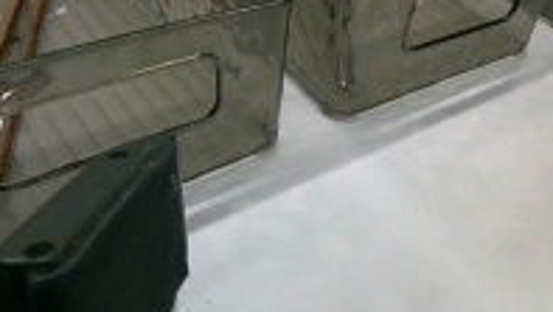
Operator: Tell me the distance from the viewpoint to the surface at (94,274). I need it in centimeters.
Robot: 7.3
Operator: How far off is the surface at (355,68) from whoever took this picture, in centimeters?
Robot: 27.4
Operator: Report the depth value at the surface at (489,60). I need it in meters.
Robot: 0.336
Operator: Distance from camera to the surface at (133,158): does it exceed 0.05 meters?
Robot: Yes.
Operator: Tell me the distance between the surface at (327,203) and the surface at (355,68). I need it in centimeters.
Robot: 6.4
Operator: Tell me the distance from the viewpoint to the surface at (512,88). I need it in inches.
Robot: 12.8
